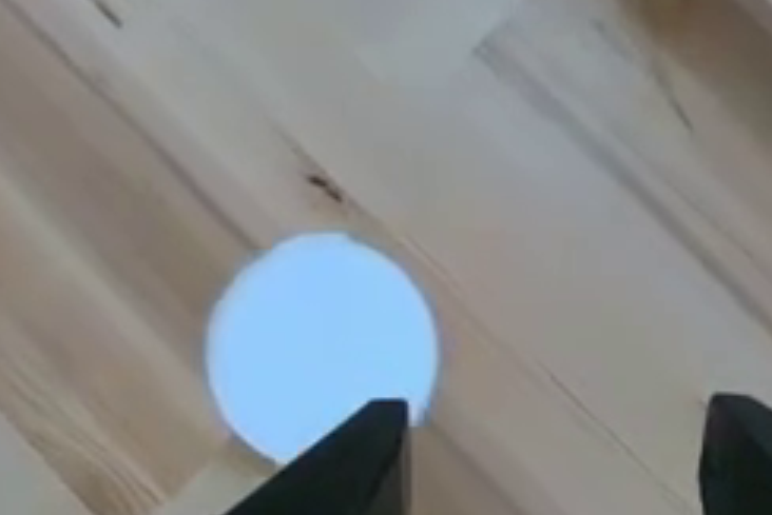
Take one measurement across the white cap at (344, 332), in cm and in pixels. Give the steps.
Real size ≈ 4.6 cm
Opposite edges: (207, 372), (432, 308)
Size in the image = √((432 − 207)² + (372 − 308)²) = 234 px
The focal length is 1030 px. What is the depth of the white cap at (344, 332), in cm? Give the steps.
Depth = focal length × real size ÷ size in the image = 1030 × 4.6 ÷ 234 = 20.2 cm
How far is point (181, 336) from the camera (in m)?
0.27
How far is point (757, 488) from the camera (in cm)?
8.7
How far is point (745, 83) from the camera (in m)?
0.27
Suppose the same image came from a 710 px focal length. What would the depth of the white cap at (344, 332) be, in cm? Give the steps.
Depth = focal length × real size ÷ size in the image = 710 × 4.6 ÷ 234 = 14.0 cm
